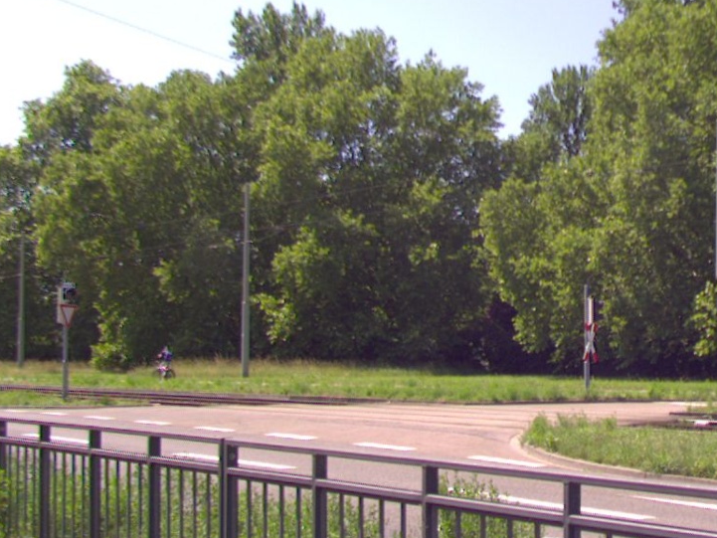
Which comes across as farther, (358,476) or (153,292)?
(153,292)

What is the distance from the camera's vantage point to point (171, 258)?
275ft

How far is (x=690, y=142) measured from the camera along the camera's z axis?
4665cm

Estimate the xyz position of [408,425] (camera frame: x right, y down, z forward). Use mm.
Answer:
(1109, 3358, 22139)

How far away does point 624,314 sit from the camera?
46.7 meters

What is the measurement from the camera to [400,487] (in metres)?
11.6

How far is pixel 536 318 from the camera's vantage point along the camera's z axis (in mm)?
56347

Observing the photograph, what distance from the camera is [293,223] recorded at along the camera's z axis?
67.5 m

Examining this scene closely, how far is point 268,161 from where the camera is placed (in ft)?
223

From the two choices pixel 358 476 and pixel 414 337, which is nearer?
pixel 358 476

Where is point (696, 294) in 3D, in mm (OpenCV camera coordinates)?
(16092, 1130, 45608)

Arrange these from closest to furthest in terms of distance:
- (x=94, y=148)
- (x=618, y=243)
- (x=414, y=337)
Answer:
(x=618, y=243), (x=414, y=337), (x=94, y=148)

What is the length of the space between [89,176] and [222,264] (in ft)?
34.0

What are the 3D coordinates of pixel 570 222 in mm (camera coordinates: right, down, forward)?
(12033, -2655, 55790)

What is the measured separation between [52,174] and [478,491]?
222 feet

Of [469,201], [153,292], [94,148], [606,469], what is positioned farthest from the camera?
[94,148]

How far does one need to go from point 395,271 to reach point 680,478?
175ft

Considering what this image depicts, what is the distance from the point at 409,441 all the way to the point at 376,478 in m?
5.55

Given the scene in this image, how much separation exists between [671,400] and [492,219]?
24551mm

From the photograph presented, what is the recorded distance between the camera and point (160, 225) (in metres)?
73.3

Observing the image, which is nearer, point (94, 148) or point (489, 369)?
point (489, 369)

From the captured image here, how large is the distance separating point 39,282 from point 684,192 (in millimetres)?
58780

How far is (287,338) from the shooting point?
64.1m
